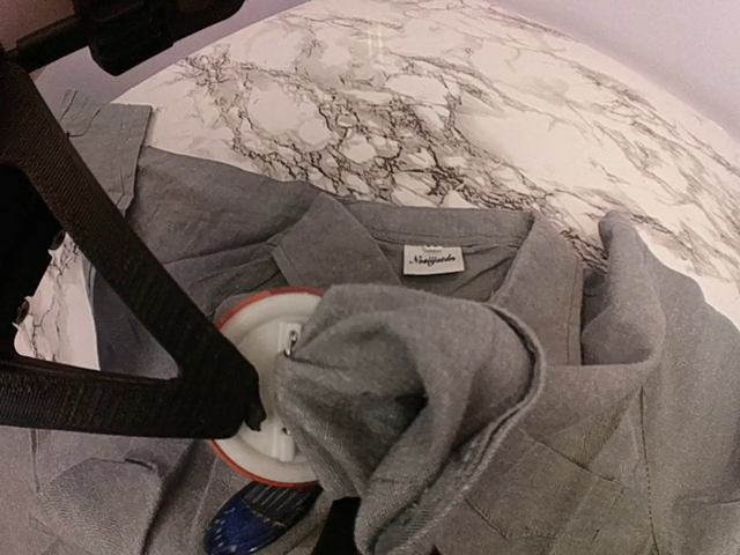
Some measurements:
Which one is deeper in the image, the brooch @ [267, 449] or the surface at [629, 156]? The surface at [629, 156] lies farther out.
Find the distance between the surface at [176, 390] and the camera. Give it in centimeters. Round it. 6 cm.
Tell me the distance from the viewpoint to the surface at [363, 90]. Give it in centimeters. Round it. That's 32 cm.
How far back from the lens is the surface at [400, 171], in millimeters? It's roughly 264 mm from the lens.
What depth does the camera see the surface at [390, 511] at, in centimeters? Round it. The depth is 7 cm.
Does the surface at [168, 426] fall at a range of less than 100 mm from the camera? Yes
